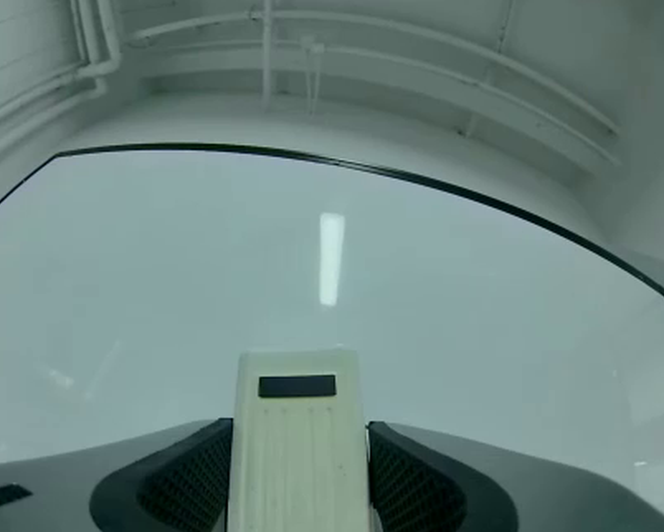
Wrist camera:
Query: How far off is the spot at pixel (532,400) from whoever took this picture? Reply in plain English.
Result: Roughly 12.2 cm.
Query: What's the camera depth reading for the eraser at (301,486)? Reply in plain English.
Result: About 6.7 cm from the camera.
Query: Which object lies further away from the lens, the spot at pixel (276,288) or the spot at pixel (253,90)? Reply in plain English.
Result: Looks like the spot at pixel (253,90).
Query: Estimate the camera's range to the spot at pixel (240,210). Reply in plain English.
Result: 21.3 cm from the camera.
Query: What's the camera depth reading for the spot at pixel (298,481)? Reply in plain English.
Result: I'd estimate 6.8 cm.
